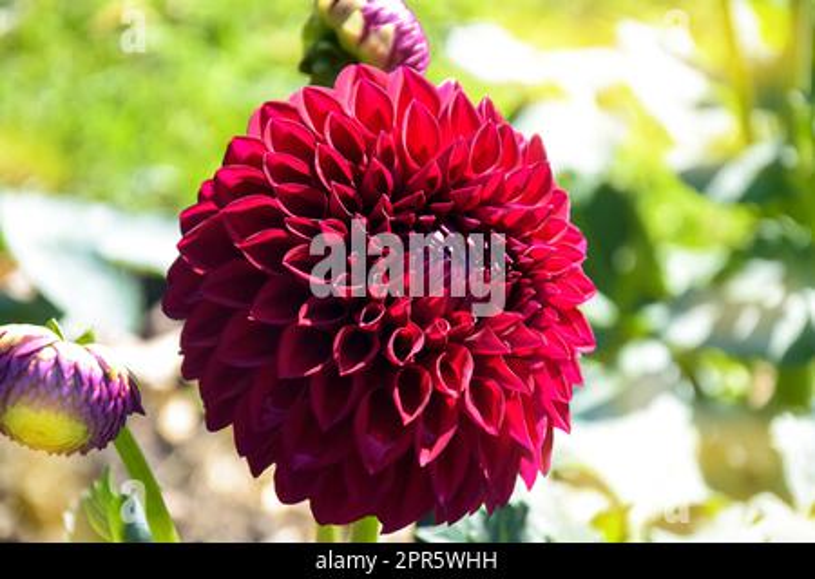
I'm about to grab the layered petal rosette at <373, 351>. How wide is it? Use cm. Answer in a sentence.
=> The breadth of the layered petal rosette at <373, 351> is about 10.3 cm.
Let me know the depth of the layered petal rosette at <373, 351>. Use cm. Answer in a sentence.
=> In this image, the depth of the layered petal rosette at <373, 351> is roughly 47.1 cm.
